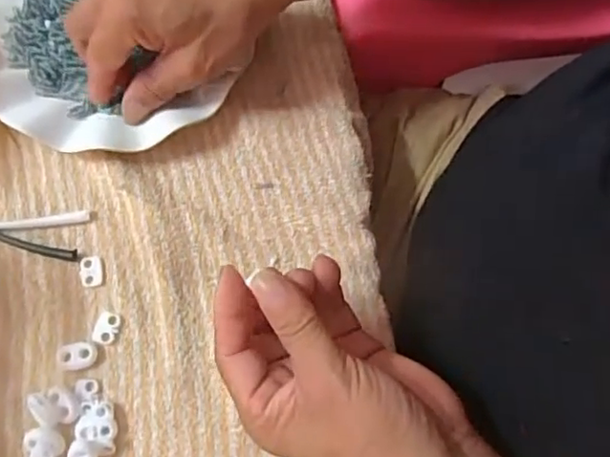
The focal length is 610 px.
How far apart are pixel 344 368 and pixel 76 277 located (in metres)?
0.18

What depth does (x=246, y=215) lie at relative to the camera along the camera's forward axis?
0.38m

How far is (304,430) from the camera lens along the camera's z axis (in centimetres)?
27.4

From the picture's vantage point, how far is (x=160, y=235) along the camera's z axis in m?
0.37

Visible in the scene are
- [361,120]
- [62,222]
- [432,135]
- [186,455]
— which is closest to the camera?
[186,455]

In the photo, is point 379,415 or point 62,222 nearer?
point 379,415

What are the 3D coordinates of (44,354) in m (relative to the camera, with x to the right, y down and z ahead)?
(-0.151, 0.073, 0.350)

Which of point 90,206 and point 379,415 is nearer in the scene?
point 379,415

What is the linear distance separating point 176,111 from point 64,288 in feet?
0.42

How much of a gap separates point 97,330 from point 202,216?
9.2 cm

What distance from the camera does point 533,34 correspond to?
0.45 meters

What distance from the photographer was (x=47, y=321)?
0.36 meters

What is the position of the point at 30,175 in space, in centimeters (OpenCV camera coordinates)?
(-17.5, -3.4, 38.5)

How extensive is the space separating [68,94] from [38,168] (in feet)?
0.17

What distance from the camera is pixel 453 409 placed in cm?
29.1

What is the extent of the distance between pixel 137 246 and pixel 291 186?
0.10 meters

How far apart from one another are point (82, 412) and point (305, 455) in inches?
5.38

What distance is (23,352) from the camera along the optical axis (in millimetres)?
353

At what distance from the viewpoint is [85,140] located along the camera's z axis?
37.3 centimetres

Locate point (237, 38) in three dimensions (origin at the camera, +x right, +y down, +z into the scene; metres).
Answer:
(-0.039, -0.109, 0.352)

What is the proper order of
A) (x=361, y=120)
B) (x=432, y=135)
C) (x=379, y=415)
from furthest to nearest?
(x=432, y=135) > (x=361, y=120) > (x=379, y=415)

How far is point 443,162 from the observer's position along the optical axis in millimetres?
449

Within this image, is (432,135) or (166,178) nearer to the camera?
(166,178)
